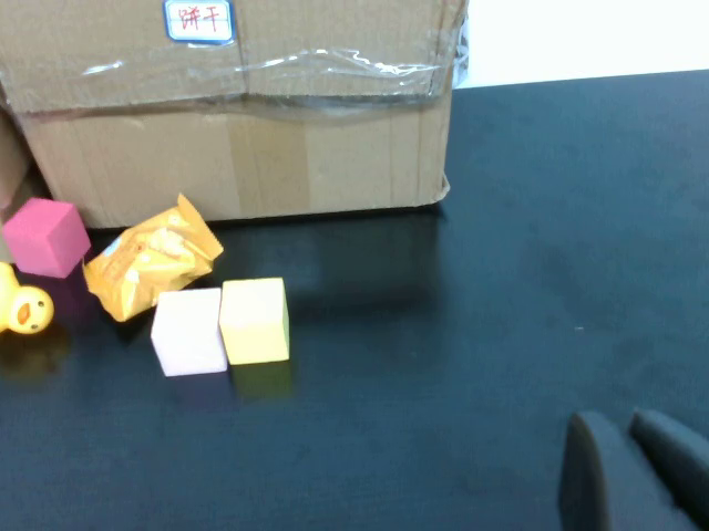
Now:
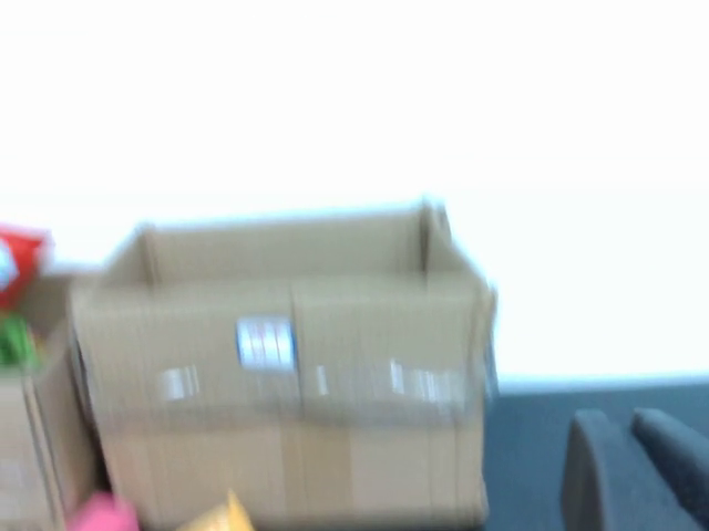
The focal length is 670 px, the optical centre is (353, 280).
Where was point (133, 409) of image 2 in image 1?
[53, 99]
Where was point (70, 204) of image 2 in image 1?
out of view
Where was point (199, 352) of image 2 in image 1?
[119, 24]
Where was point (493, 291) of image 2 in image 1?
out of view
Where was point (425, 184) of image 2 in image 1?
out of view
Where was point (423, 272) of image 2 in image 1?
out of view
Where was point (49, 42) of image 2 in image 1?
out of view
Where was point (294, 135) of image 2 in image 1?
out of view
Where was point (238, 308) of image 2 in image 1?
out of view
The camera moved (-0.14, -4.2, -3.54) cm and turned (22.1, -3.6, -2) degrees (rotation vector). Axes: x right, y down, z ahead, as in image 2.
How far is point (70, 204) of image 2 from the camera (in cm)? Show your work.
Match in image 1: out of view, so can't triangulate
Estimated depth: about 64.4 cm
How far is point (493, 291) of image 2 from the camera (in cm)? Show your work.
Match in image 1: out of view, so can't triangulate
Estimated depth: about 45.1 cm
